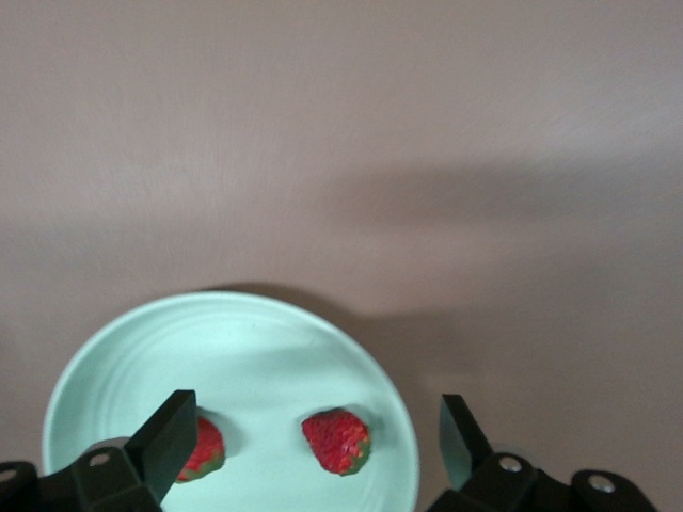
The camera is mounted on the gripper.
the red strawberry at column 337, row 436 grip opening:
1.2 inches.
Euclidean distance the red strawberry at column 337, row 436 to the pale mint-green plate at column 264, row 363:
2.2 inches.
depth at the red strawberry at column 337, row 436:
8.4 inches.
